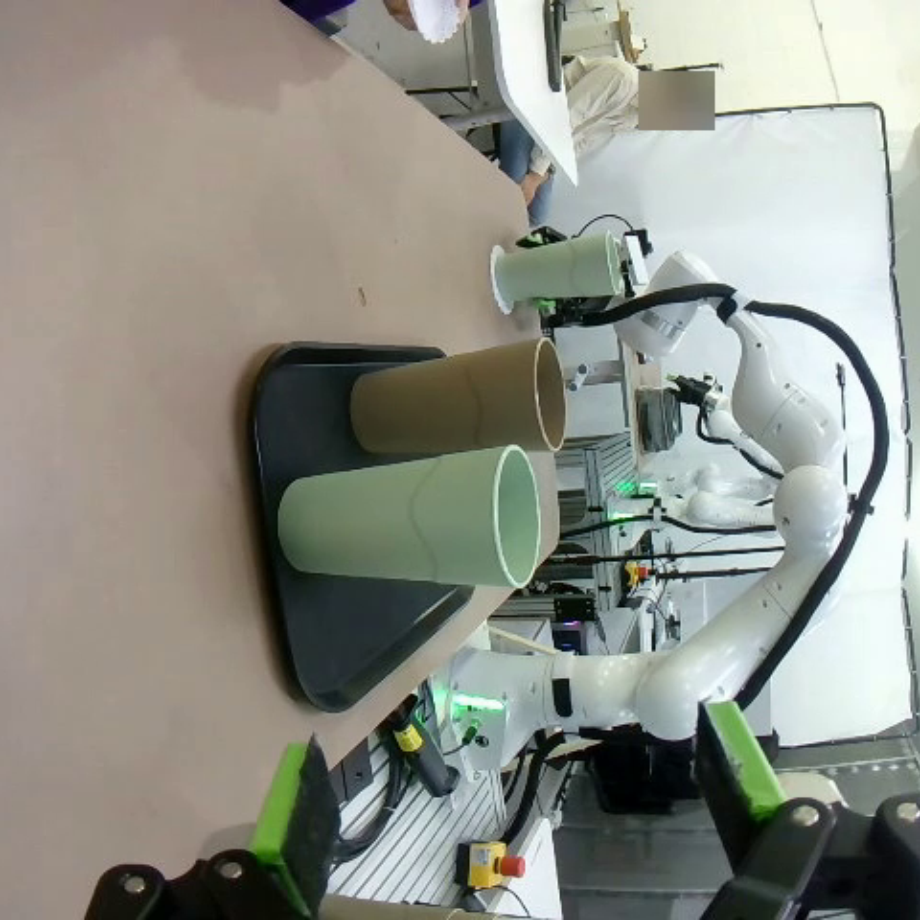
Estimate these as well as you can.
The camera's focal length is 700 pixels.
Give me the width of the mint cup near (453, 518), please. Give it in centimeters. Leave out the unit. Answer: 7.1
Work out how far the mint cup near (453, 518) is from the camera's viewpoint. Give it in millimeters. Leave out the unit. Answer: 384
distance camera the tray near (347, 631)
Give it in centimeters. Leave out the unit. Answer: 52.3
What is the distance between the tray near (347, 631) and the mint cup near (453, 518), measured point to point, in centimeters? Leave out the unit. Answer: 19.6
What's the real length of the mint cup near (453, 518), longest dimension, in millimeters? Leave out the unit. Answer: 174
